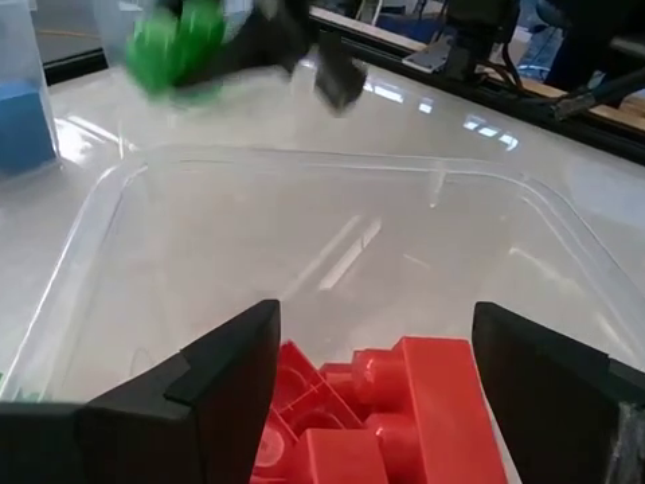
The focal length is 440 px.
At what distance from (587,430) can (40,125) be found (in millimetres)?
446

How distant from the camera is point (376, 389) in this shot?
20.0 centimetres

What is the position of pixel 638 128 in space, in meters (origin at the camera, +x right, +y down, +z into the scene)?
(0.442, -0.159, 0.601)

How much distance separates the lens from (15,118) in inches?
14.23

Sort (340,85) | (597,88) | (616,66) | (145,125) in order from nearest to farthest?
(340,85) → (145,125) → (597,88) → (616,66)

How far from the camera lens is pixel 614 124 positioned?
597 mm

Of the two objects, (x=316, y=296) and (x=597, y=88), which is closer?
(x=316, y=296)

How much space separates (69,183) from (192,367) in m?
0.387

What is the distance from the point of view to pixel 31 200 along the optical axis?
0.366 meters

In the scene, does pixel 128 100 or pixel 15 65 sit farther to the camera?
pixel 128 100

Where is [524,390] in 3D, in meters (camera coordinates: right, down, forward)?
(0.037, 0.027, 0.079)

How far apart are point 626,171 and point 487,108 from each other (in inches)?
7.78

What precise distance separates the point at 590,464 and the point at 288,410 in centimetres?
15.3

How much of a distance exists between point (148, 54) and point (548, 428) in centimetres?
28.9

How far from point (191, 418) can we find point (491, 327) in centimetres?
6.4

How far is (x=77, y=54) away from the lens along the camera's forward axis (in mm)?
539

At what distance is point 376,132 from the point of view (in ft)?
1.738

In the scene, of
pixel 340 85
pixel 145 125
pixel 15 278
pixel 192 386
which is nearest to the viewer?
pixel 192 386

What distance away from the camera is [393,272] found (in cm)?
36.2

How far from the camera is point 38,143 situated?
1.265 ft

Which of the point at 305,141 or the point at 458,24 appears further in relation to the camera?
the point at 458,24

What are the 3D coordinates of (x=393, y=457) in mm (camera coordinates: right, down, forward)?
(28, 87, 173)

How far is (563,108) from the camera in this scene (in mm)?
576
